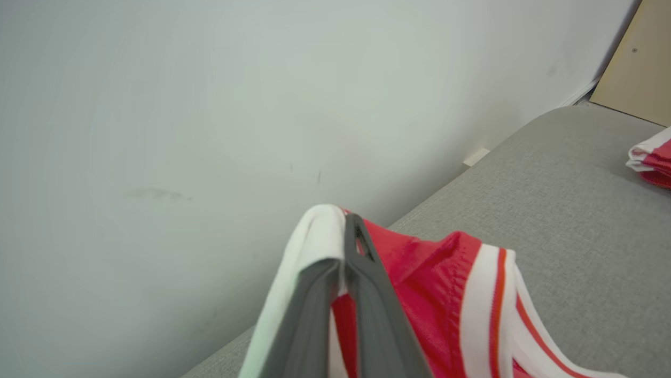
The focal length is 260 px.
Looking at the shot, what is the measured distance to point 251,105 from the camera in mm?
253

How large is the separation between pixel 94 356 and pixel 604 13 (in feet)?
3.785

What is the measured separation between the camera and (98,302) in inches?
10.10

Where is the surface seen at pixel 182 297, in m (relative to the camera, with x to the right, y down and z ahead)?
(-0.189, 0.134, 0.314)

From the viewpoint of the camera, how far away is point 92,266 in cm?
23.8

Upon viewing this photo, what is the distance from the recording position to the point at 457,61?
1.267 ft

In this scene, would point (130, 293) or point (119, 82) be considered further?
point (130, 293)

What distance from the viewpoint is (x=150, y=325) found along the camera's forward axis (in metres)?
0.306

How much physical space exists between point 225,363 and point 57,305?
7.38 inches

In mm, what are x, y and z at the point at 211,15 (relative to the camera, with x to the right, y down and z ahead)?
(-95, -134, 203)

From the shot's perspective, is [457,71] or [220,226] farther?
[457,71]

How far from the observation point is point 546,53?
523 mm

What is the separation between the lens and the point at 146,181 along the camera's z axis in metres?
0.232

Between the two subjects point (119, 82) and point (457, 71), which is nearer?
point (119, 82)

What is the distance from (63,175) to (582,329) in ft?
1.314

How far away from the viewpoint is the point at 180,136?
23.1 cm

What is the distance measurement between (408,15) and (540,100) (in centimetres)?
51.4

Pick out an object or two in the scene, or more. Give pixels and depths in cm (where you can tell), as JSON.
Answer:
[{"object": "tan board", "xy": [636, 62]}, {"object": "pale wall", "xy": [208, 105], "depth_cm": 23.2}, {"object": "garment", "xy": [422, 275]}]
